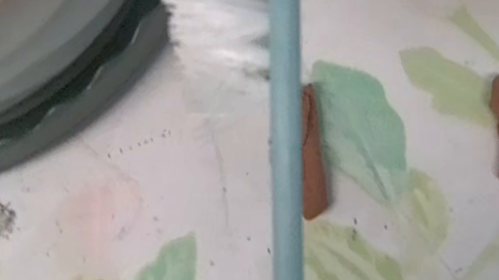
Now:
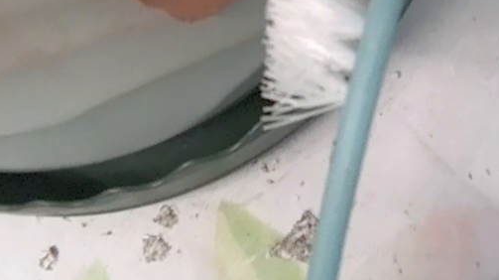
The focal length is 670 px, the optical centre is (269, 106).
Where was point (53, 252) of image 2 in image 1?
out of view
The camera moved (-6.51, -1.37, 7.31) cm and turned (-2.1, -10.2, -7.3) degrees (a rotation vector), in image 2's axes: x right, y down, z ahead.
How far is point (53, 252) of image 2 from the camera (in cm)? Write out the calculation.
Same point in image 1: out of view, so can't triangulate
Depth by eye: about 18.7 cm
